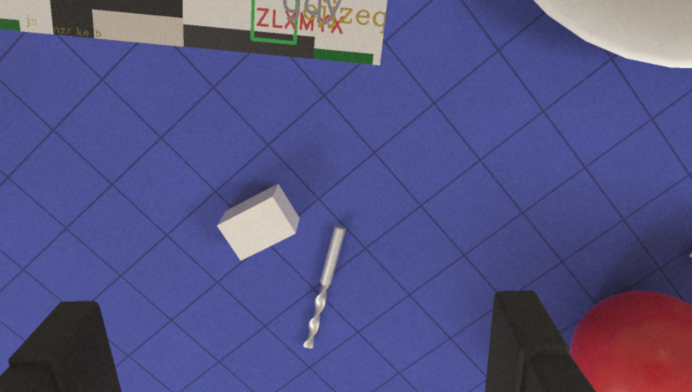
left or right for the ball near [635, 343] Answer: right
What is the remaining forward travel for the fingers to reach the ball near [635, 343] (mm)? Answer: 76 mm
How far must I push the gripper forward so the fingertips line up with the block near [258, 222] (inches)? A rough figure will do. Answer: 4 in
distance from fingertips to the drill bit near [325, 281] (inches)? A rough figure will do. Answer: 5 in
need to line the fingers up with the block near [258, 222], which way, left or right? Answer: left
